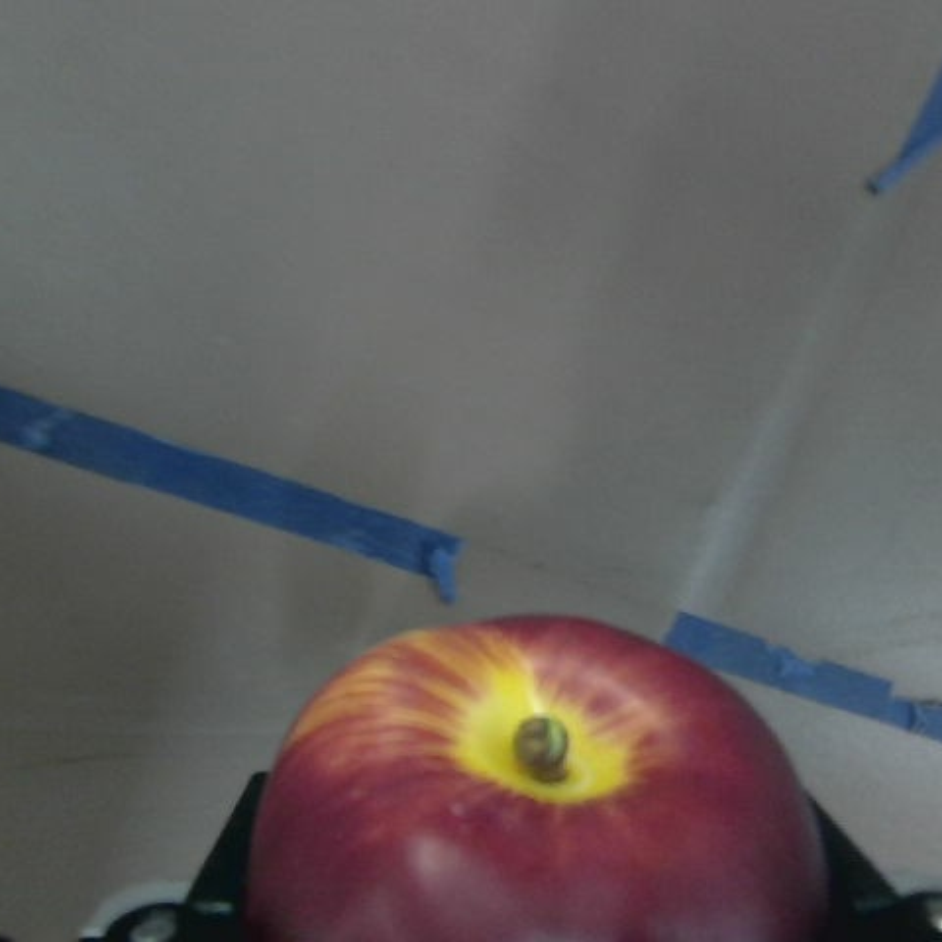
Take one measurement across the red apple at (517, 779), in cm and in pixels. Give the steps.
True size ≈ 7.5 cm
Edge pixels: (269, 779), (795, 779)
Apparent size = 795 - 269 = 526 px
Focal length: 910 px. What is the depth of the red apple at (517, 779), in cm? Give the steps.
Distance from the camera = focal length * true size / apparent size = 910 * 7.5 / 526 = 13.0 cm
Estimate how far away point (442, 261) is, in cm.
15.1
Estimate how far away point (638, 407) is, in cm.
16.4
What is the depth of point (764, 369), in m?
0.167
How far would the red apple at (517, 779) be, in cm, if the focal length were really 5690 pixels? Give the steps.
Distance from the camera = focal length * true size / apparent size = 5690 * 7.5 / 526 = 81.1 cm
